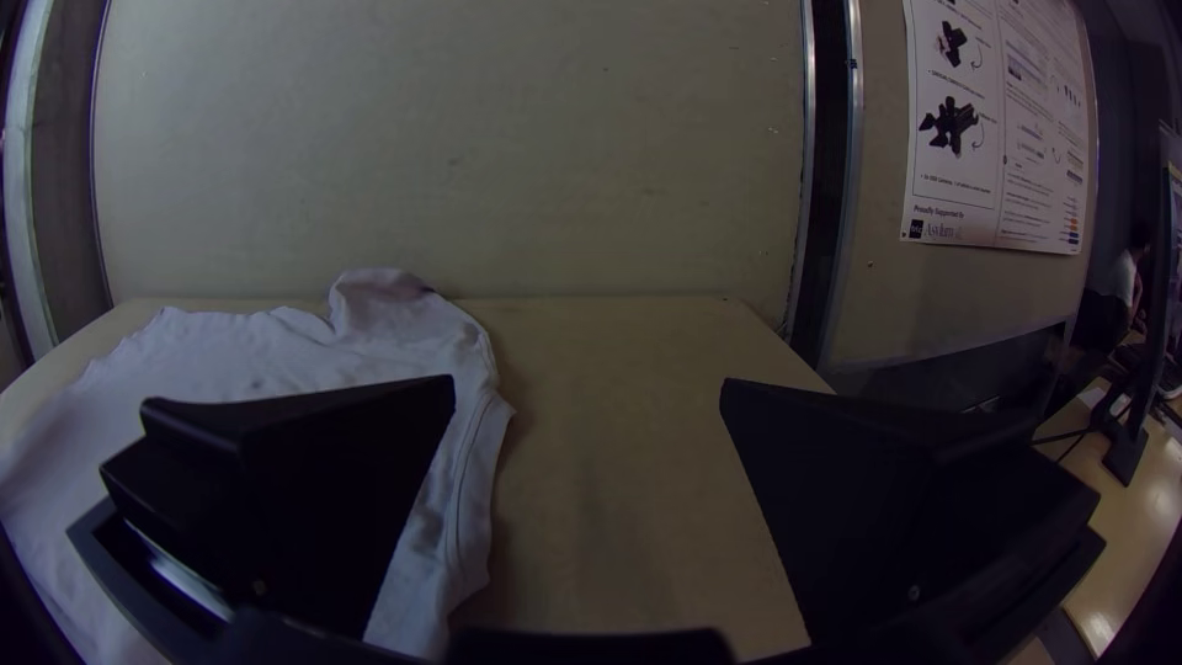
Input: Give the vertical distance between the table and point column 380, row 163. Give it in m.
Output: 0.187
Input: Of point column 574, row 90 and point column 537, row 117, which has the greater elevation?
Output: point column 574, row 90
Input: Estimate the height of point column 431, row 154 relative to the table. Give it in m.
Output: 0.194
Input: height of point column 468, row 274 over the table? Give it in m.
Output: 0.028
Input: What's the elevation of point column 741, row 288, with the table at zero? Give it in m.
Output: 0.000
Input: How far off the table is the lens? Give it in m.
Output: 0.204
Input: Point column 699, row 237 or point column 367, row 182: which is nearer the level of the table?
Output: point column 699, row 237
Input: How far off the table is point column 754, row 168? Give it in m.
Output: 0.179
